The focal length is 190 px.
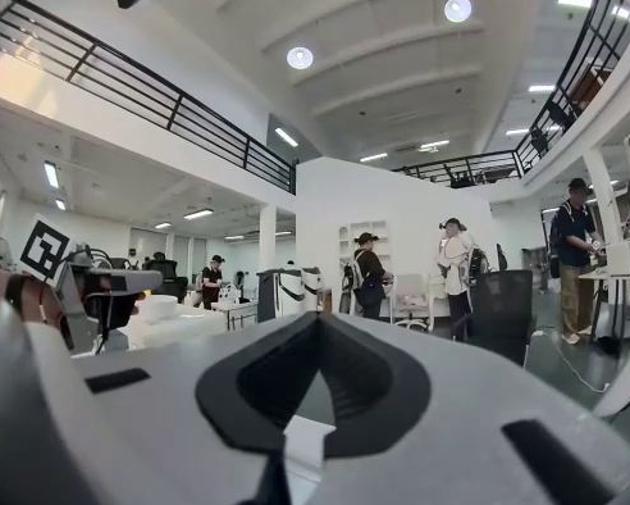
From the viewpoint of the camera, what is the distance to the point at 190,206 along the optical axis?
406.8cm

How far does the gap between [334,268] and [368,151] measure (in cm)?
412.0

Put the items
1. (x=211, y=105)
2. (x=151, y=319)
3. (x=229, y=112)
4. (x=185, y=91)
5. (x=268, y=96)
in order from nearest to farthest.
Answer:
(x=151, y=319)
(x=185, y=91)
(x=211, y=105)
(x=229, y=112)
(x=268, y=96)

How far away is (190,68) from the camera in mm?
2060

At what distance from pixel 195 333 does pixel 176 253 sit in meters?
7.066

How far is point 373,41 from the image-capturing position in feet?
8.299

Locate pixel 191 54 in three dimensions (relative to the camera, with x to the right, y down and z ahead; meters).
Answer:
(-2.298, -3.408, 1.964)

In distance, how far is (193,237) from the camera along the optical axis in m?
6.197

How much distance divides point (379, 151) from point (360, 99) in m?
1.798

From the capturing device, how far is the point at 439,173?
4201mm

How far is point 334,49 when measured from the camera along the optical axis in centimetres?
280.4

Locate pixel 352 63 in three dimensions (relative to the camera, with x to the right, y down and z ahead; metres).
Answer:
(0.887, -4.318, 3.103)

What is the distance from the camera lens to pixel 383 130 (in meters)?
4.962

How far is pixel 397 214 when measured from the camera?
329.7 centimetres

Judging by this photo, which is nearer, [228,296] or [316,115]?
[228,296]

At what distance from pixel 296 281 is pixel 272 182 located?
7.446ft

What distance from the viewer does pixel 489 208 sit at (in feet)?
8.526

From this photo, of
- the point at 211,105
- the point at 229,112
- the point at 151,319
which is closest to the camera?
the point at 151,319

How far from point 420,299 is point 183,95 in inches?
198.14

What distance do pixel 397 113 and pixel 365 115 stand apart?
933mm

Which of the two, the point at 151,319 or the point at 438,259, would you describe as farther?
the point at 438,259

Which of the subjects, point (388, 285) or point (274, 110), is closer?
point (388, 285)

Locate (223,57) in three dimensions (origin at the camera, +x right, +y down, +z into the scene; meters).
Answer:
(-1.812, -3.613, 2.303)
